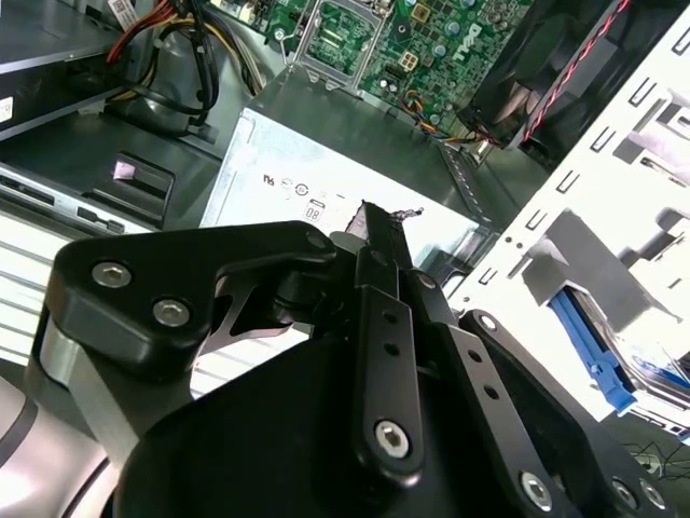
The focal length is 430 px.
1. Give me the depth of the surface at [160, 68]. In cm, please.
32.5 centimeters.
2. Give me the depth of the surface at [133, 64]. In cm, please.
31.3 centimeters.
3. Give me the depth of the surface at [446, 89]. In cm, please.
31.9 centimeters.
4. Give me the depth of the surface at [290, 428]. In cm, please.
6.6 centimeters.
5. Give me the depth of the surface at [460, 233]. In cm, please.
22.6 centimeters.
